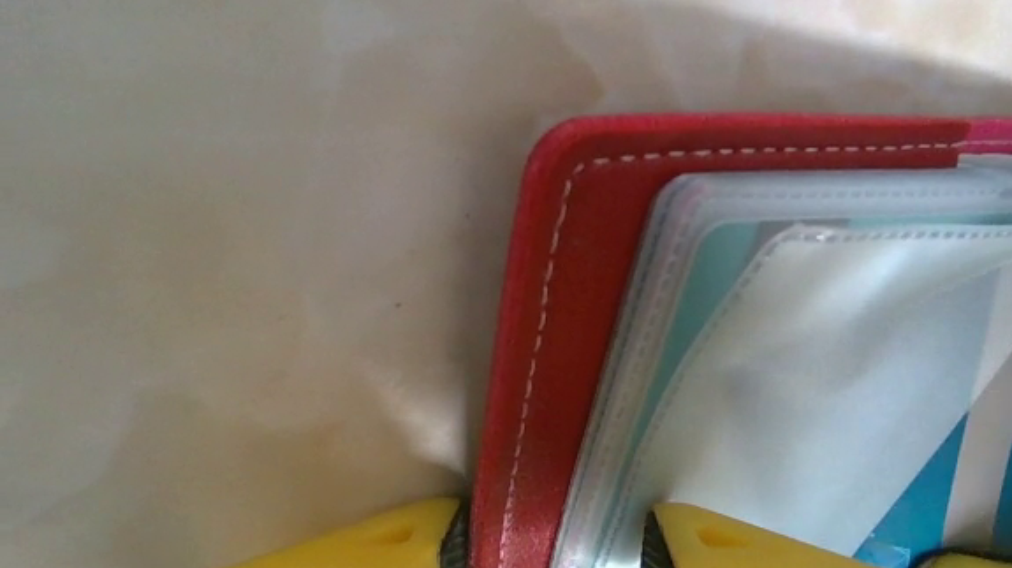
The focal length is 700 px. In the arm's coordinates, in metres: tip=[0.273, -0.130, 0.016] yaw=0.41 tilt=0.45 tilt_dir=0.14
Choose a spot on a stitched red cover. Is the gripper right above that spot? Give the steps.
Stitched red cover: at (564, 204)
Where the gripper would land: (557, 532)
Offset right in the image ≈ 0.000 m
Offset up in the image ≈ 0.050 m
Image right, in the arm's axes = (cos(yaw), sin(yaw)) = (cos(0.41), sin(0.41)) = (0.917, 0.399)
Image up, in the arm's axes = (-sin(yaw), cos(yaw)) = (-0.399, 0.917)
Move = offset right · image right + offset up · image up = 0.000 · (0.917, 0.399) + 0.050 · (-0.399, 0.917) = (-0.020, 0.046) m
New position = tip + move = (0.273, -0.130) + (-0.020, 0.046) = (0.253, -0.084) m
Length of the move = √((-0.020)² + 0.046²) = 0.050 m
Lined up (within 0.02 m)? 0.050 ≥ 0.02, so no
